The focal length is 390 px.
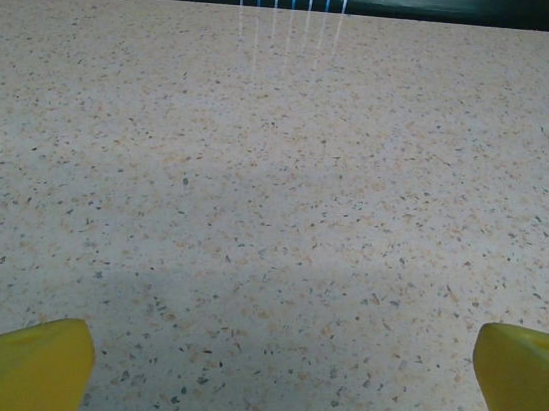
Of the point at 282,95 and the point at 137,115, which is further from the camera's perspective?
the point at 282,95

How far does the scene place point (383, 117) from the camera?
11.14 inches

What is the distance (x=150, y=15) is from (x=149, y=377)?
0.323 metres

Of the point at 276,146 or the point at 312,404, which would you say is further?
the point at 276,146

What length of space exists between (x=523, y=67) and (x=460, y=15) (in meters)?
0.117

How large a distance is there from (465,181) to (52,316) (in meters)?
0.241

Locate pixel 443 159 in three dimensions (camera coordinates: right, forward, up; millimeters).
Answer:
(114, 259, 31)

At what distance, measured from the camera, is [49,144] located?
232mm

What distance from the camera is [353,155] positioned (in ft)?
0.827

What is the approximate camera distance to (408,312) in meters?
0.183

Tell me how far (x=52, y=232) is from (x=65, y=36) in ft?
0.679

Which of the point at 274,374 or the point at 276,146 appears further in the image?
the point at 276,146

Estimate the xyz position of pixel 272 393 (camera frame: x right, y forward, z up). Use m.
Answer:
(-0.001, 0.154, -0.075)

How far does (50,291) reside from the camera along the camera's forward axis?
0.172 m

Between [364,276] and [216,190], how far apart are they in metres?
0.093

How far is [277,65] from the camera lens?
0.317m

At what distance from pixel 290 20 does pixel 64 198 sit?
27.7 centimetres

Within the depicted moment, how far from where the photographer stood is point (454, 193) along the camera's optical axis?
238 millimetres

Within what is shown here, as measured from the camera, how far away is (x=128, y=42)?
31.9cm

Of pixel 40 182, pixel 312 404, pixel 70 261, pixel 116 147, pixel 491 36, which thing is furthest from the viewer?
pixel 491 36

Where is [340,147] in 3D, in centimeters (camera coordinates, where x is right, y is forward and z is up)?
(4.4, 25.6, 3.8)

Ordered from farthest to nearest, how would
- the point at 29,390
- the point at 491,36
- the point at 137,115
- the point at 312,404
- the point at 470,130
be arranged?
the point at 491,36
the point at 470,130
the point at 137,115
the point at 312,404
the point at 29,390

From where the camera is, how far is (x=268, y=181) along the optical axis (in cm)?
23.0
